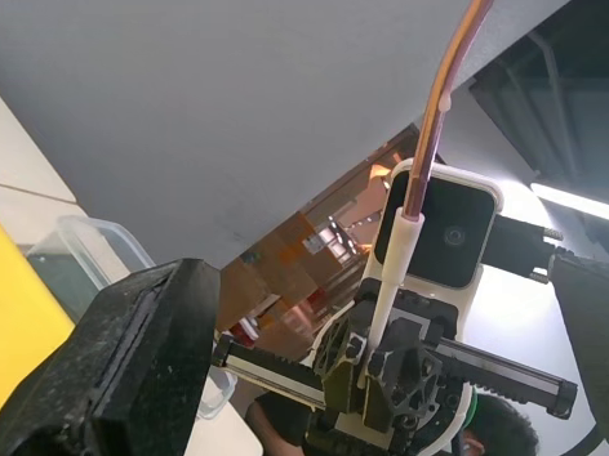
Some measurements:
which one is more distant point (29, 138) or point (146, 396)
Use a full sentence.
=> Looking at point (29, 138) and point (146, 396), the one further back is point (29, 138).
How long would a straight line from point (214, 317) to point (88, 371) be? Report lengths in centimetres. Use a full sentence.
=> The 3D distance between point (214, 317) and point (88, 371) comes to 3.8 centimetres.
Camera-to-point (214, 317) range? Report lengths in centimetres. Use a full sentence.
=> Measured from the camera, point (214, 317) is 10.0 centimetres away.
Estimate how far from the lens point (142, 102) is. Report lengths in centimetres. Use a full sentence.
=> The distance from the camera to point (142, 102) is 77.5 centimetres.
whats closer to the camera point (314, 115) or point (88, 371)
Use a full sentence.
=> Comparing how far point (314, 115) and point (88, 371) are from the camera, the nearer is point (88, 371).
